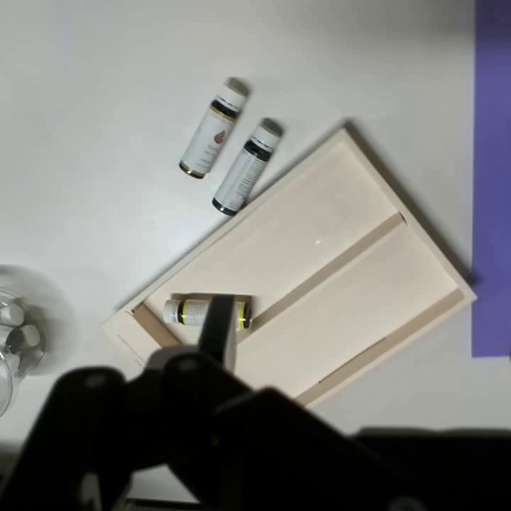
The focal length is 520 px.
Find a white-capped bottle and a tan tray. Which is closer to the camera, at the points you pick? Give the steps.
White-capped bottle: pixel (223, 112), depth ≈ 41.6 cm
Tan tray: pixel (323, 250), depth ≈ 46.3 cm
Compare the depths: 41.6 < 46.3
Answer: white-capped bottle
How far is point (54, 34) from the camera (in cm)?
42.6
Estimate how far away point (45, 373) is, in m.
0.543
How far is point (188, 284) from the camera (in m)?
0.487
